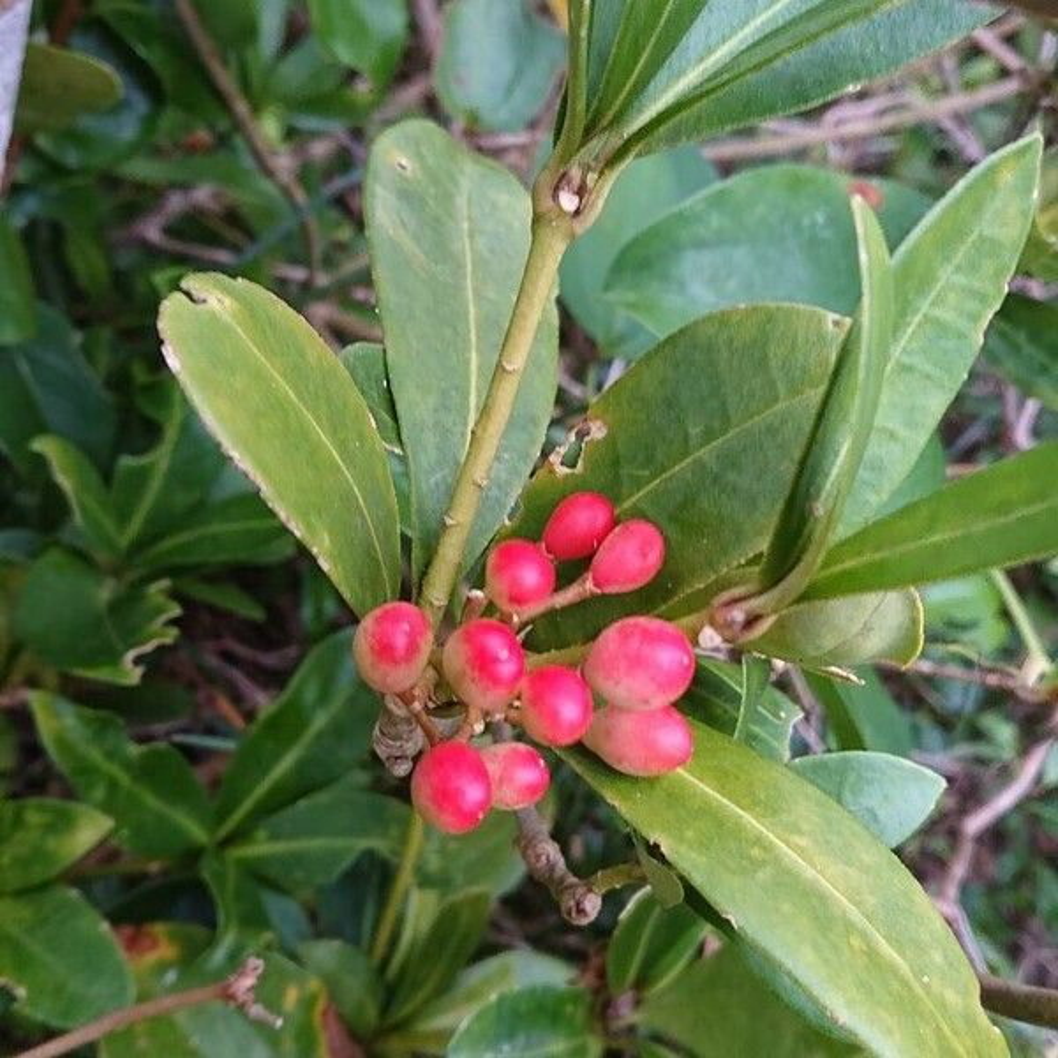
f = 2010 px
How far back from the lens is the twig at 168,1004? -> 24.5 cm
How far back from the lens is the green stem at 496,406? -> 18.2 cm
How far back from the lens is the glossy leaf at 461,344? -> 20.9 cm
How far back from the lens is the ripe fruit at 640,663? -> 17.3 cm
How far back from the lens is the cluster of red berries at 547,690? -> 17.7 cm
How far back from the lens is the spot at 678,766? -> 17.7 cm
